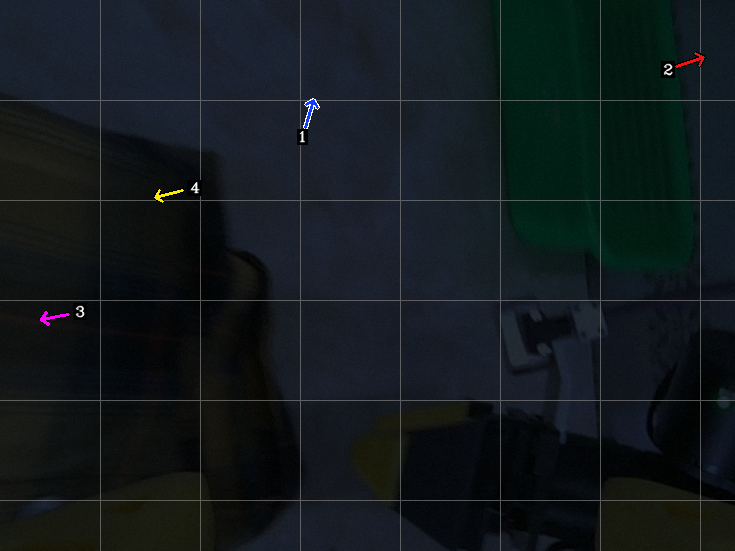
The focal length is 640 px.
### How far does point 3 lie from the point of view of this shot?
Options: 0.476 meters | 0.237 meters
0.237 meters

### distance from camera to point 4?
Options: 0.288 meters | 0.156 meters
0.288 meters

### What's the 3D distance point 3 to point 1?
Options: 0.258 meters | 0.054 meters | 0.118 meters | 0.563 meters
0.258 meters

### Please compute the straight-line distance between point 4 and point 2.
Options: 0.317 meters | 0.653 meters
0.653 meters

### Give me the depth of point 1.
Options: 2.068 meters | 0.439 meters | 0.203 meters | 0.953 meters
0.439 meters

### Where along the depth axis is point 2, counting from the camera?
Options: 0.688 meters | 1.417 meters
0.688 meters

